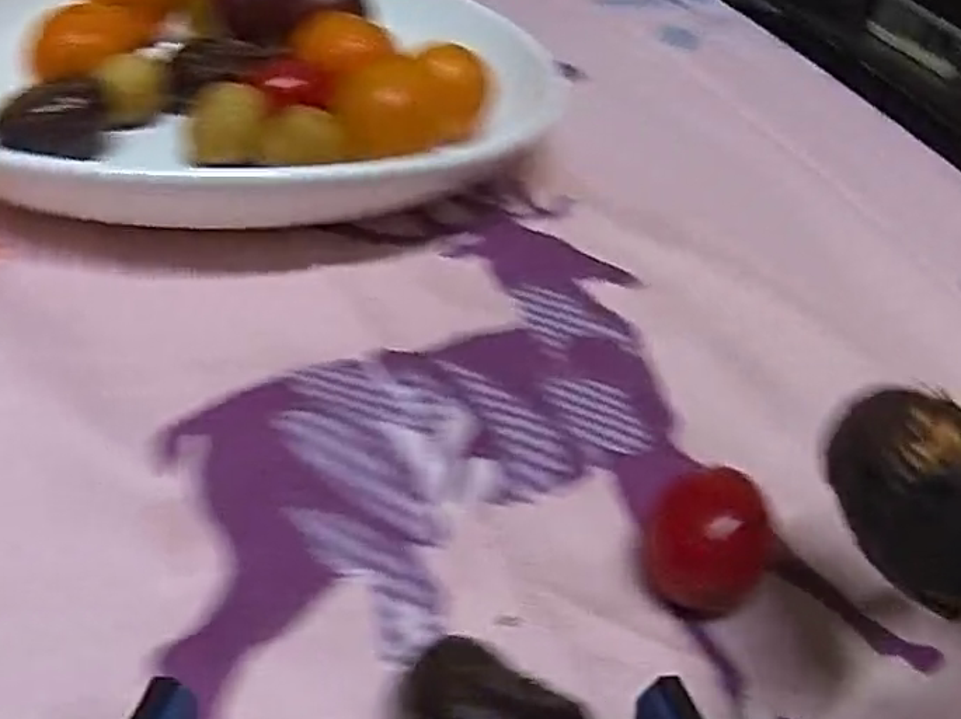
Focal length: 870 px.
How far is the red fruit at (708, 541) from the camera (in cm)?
18.7
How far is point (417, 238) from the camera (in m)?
0.259
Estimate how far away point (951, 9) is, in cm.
111.9
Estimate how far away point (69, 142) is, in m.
0.239
